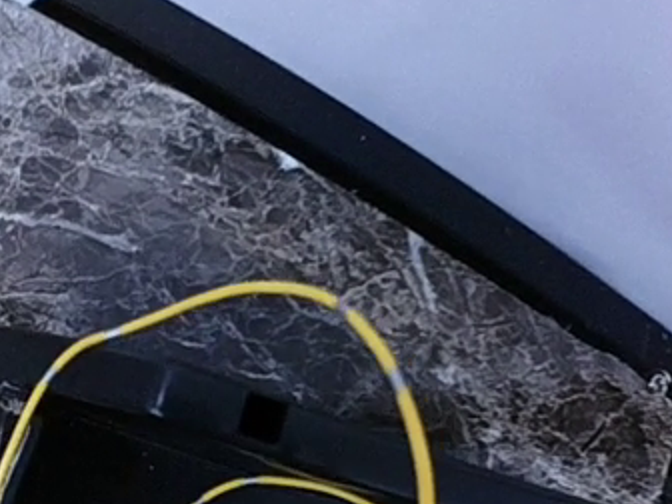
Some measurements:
Q1. Find the distance between the spot at pixel (457, 431) and the camera.
A) 0.092 meters
B) 0.206 meters
C) 0.138 meters
D) 0.062 meters
A1. B

Q2. Check: the spot at pixel (647, 451) nearer than 0.2 meters to camera?
A) No
B) Yes
A2. A

Q3. Compute the norm of the vector from the spot at pixel (387, 143) to the spot at pixel (457, 431).
A) 0.054 meters
B) 0.103 meters
A3. B

Q4. Report the depth value at the spot at pixel (663, 81).
A) 0.169 meters
B) 0.109 meters
A4. A

Q5. What's the distance from my viewpoint to the spot at pixel (387, 143)?
A) 0.242 meters
B) 0.502 meters
A5. A

Q6. Does the gap between the lens and the spot at pixel (301, 77) exceed 0.34 meters?
A) Yes
B) No
A6. B

Q7. Estimate how far from the lens the spot at pixel (389, 393) is.
A) 0.199 meters
B) 0.413 meters
C) 0.096 meters
A7. A

Q8. Please determine how far apart the spot at pixel (647, 451) and the spot at pixel (609, 131) are.
A) 0.253 meters
B) 0.127 meters
A8. B

